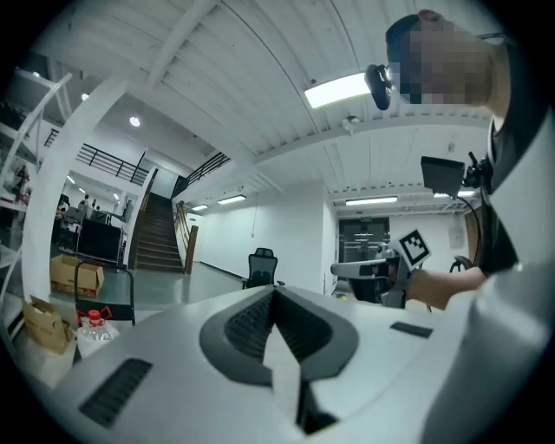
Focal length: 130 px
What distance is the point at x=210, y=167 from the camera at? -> roughly 13.0 ft
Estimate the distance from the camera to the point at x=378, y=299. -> roughly 0.7 ft
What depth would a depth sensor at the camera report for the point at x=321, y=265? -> roughly 8.0 ft
